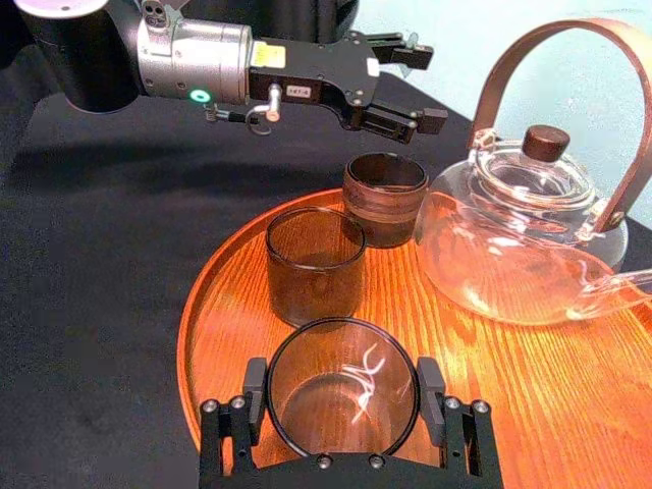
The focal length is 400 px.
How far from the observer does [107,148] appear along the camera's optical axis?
48.9cm

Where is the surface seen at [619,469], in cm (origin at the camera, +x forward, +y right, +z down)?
(21.2, 15.5, 11.7)

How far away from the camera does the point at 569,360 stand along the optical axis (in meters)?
0.265

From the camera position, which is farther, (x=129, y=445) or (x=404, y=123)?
(x=404, y=123)

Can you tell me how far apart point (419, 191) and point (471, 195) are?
4.8 centimetres

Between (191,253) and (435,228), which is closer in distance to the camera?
(435,228)

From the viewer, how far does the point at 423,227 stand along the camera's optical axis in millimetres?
307

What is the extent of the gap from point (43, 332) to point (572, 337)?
14.37 inches

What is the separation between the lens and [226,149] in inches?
19.51

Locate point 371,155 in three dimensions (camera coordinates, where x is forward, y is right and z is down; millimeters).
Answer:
(364, 39, -86)

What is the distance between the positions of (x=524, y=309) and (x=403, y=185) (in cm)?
15.2

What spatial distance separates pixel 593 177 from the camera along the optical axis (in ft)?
1.485

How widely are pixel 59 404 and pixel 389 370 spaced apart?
19.1 centimetres

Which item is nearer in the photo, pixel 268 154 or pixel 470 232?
pixel 470 232

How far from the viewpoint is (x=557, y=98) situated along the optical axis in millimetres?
476

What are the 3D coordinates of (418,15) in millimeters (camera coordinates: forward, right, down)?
(693, 156, -410)

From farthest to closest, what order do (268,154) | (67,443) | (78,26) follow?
(268,154) > (78,26) > (67,443)

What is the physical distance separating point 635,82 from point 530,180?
9.59 inches

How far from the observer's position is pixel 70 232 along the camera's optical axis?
35.6cm

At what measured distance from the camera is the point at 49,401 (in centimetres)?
23.1

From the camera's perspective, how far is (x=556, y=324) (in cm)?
29.0

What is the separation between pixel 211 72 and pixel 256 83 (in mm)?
33

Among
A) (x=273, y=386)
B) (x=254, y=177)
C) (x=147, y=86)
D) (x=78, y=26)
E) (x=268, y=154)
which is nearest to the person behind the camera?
(x=273, y=386)
